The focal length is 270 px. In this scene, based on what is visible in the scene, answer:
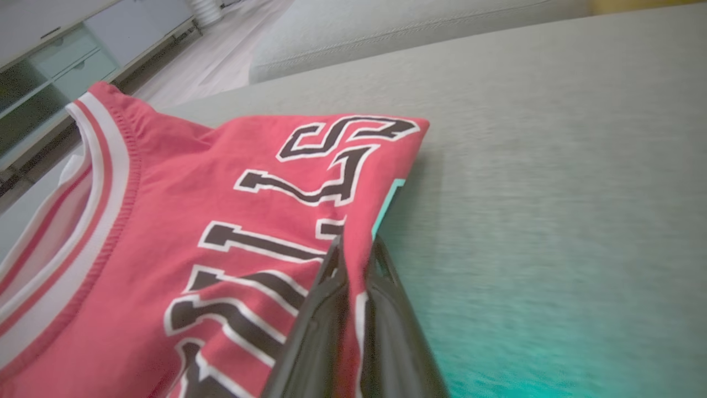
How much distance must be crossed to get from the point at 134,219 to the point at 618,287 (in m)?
0.219

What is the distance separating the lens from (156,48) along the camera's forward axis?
216.5 cm

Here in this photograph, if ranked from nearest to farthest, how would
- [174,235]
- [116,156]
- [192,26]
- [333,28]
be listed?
[174,235] → [116,156] → [333,28] → [192,26]

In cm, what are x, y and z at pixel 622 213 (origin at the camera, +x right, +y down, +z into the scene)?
(9.5, -0.3, 9.3)

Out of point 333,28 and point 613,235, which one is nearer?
point 613,235

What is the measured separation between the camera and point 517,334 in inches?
3.23

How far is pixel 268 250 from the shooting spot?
11.9 centimetres

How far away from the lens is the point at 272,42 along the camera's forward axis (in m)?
0.476

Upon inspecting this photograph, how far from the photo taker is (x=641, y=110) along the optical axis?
0.387ft

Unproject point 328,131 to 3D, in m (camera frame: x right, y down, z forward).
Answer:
(-0.014, -0.049, 0.148)

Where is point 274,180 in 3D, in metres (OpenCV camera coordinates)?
(-0.043, -0.022, 0.147)

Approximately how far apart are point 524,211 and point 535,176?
0.019 metres

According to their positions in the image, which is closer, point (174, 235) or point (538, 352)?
point (538, 352)

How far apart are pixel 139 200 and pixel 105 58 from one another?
8.117 ft

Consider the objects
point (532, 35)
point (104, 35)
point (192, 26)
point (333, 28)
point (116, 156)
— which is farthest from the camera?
point (192, 26)

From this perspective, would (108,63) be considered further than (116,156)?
Yes

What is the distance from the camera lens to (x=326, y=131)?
150mm

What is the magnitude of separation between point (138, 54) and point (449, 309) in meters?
2.830

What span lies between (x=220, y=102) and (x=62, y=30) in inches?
87.85

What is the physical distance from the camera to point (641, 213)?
9.1 cm

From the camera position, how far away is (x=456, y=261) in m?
0.100

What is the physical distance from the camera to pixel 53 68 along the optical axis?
147.3 cm
